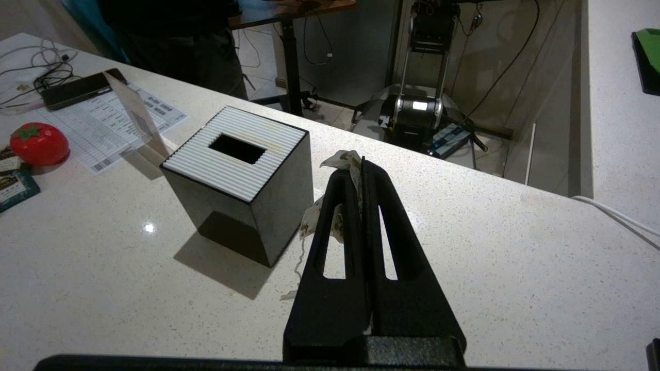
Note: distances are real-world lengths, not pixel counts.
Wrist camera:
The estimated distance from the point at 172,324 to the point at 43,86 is 718 mm.
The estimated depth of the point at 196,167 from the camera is 388 mm.
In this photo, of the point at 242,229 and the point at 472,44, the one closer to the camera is the point at 242,229.
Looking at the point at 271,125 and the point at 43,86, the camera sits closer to the point at 271,125.
